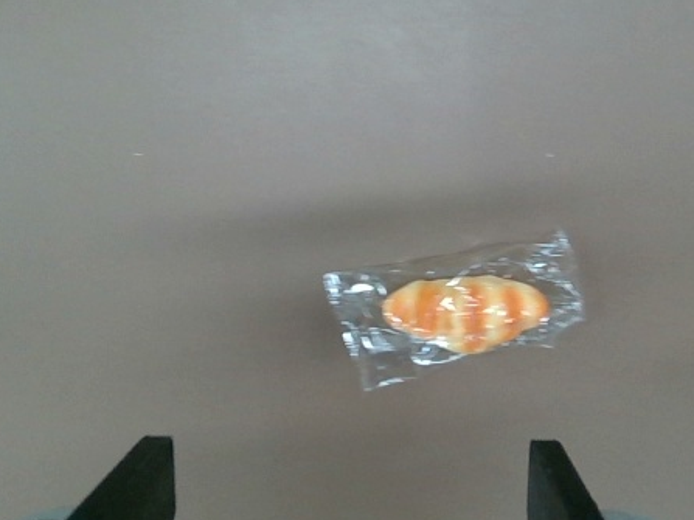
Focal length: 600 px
wrapped bread position in the image - <460, 311>
depth of point <258, 405> - 53.6 cm
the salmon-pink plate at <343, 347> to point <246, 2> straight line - not in frame
point <628, 6> depth - 43.9 cm
